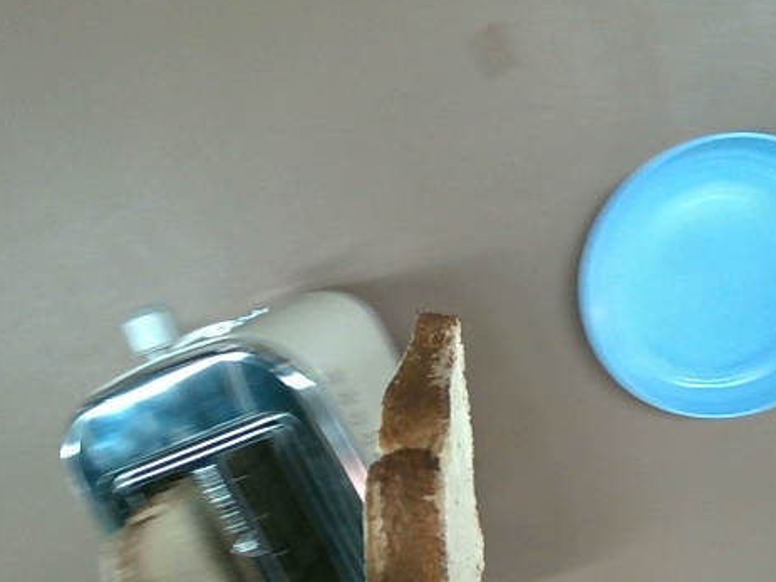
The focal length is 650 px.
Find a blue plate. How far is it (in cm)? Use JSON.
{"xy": [731, 259], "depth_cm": 46.1}
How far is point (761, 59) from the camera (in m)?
0.430
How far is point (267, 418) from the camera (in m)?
0.327
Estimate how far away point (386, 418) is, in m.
0.153
